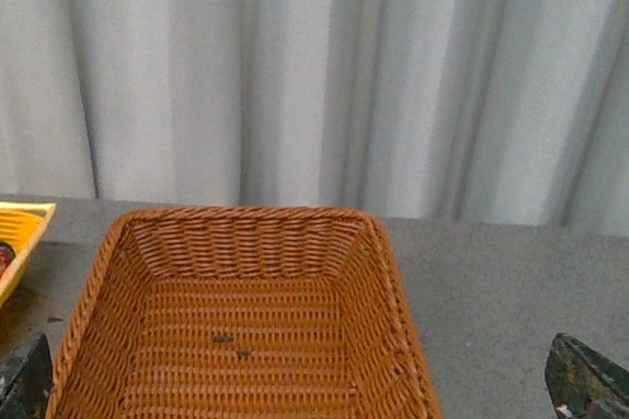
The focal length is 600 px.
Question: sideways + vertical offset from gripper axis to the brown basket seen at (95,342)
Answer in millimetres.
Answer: To line the gripper up with the brown basket seen at (95,342) in its own frame, it should move 112 mm left and 229 mm down.

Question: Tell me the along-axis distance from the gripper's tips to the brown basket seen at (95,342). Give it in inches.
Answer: Approximately 10.0 in.

